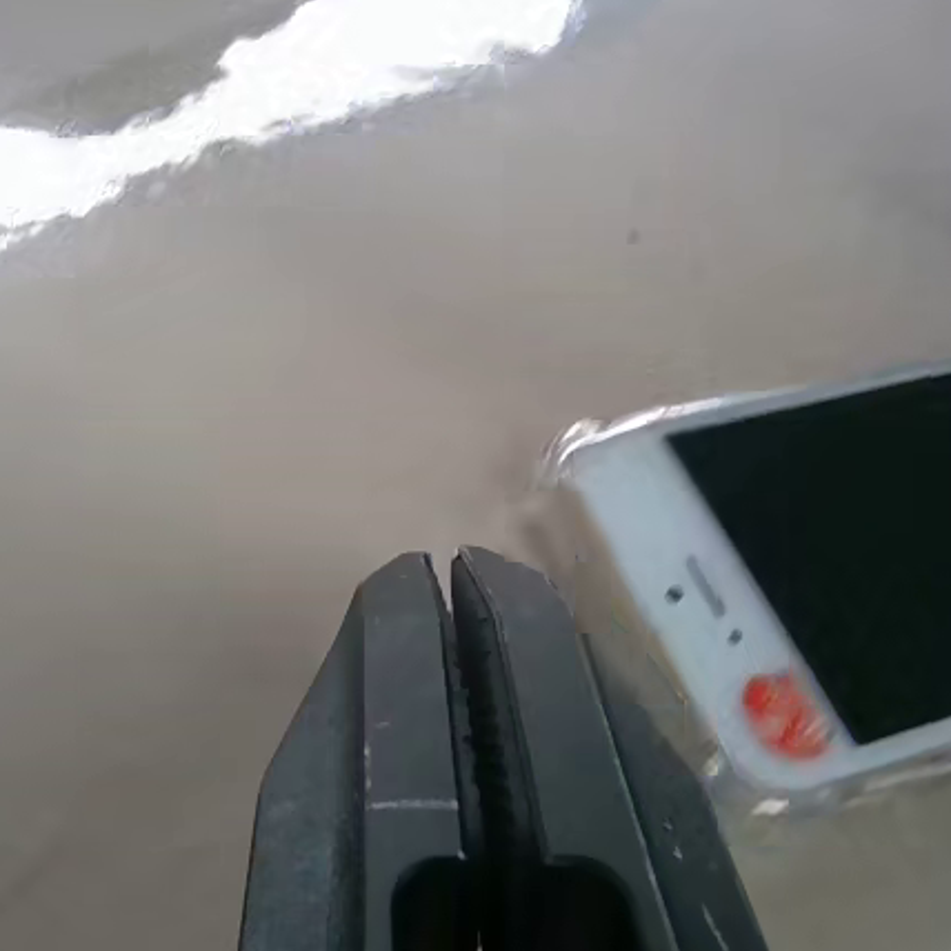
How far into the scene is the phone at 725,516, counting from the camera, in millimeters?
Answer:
131 mm or so.
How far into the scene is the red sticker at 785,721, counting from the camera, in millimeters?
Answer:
113 mm or so.
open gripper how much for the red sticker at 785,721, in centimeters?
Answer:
Probably around 1.2 cm.
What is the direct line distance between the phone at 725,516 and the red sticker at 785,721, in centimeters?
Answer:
Looks like 3.2 cm.
